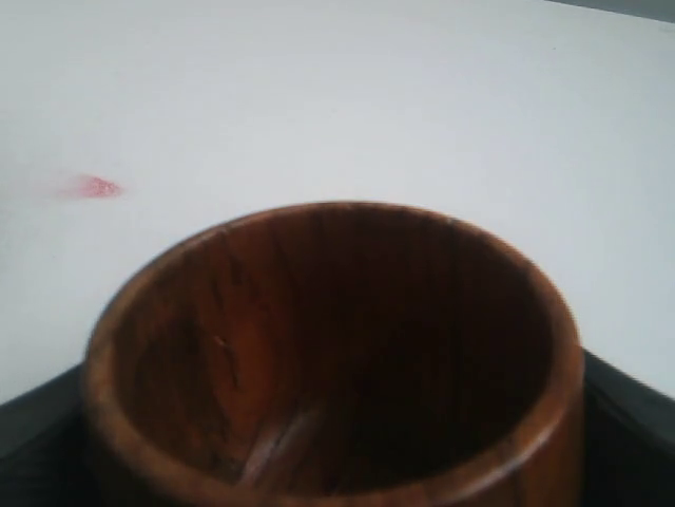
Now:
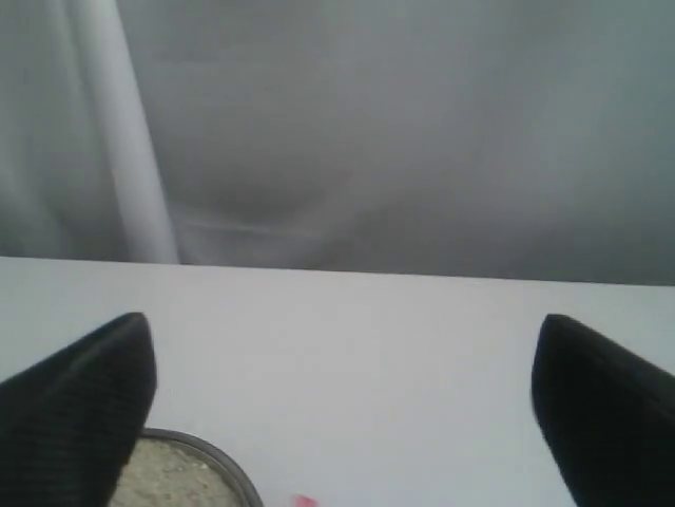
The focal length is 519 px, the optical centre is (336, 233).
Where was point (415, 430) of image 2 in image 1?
[308, 122]
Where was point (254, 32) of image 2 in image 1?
out of view
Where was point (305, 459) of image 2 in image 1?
[126, 138]
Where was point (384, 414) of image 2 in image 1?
[265, 100]
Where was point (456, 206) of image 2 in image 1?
out of view
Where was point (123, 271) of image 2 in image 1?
out of view
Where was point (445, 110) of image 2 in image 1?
out of view
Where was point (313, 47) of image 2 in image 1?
out of view
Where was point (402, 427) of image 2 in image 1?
[290, 117]
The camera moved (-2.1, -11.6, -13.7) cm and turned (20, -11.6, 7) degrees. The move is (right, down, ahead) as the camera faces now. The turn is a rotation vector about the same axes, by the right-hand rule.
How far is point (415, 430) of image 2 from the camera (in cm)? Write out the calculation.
Same point in image 1: (308, 122)
Lens distortion: small
With the camera's turn undone = (308, 122) rotated by (-20, 11.6, -7) degrees = (412, 303)
Parallax in y = 303 − 430 = -127 px
Pixels from centre = 303 − 233 = 70 px
Depth = (focal length × move down − pixels from centre × move ahead) / parallax = (519 × (-11.6) − 70 × (-13.7)) / (-127) = (-6020.4 − (-959)) / (-127) = -5061.4 / (-127) = 39.9 cm
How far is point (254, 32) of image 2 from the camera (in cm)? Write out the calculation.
Same point in image 1: out of view, so can't triangulate
Depth ≈ 63.4 cm
